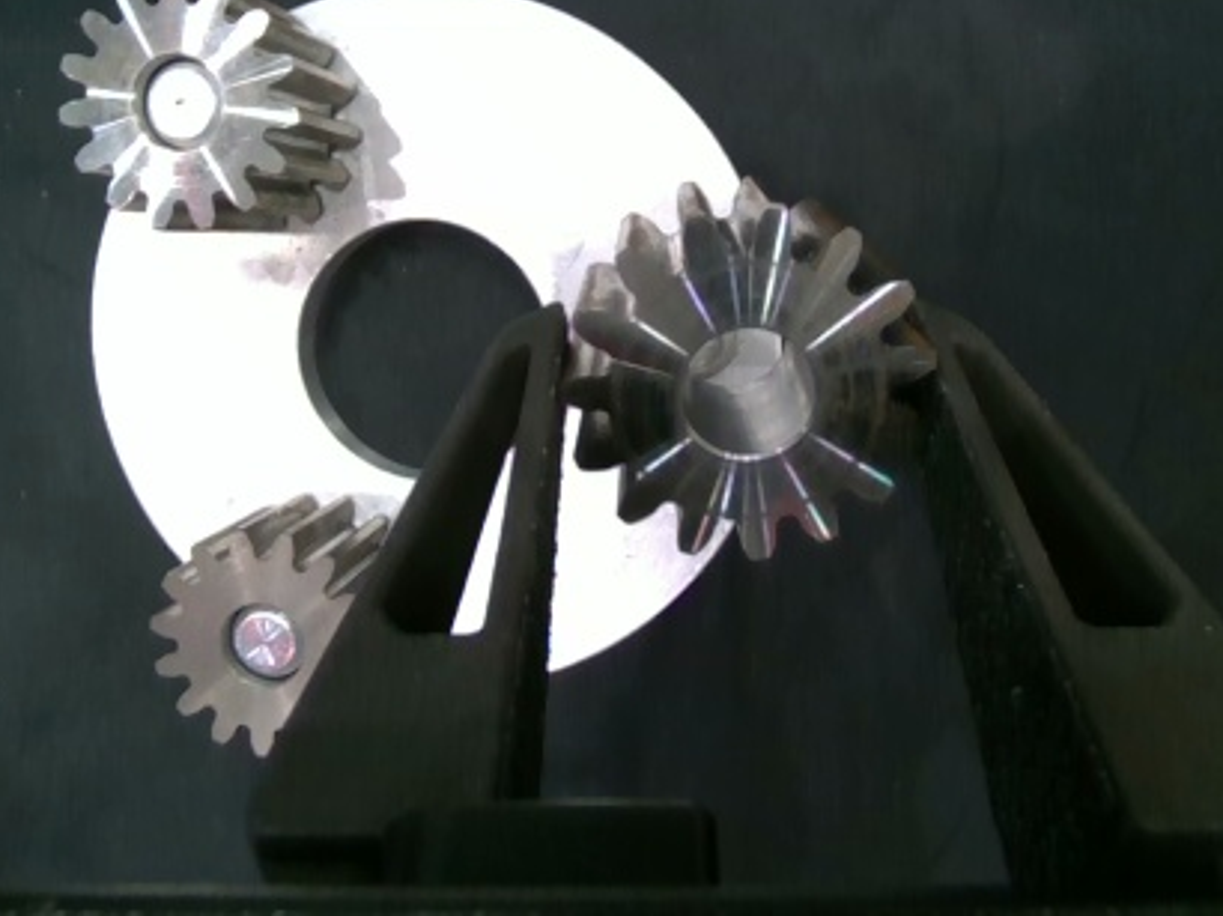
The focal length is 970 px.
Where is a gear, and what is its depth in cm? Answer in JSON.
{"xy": [216, 91], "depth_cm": 15.5}
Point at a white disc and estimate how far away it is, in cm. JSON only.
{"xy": [532, 138], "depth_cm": 18.2}
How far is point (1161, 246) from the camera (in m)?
0.177
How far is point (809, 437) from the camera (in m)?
0.108
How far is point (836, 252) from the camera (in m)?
0.108
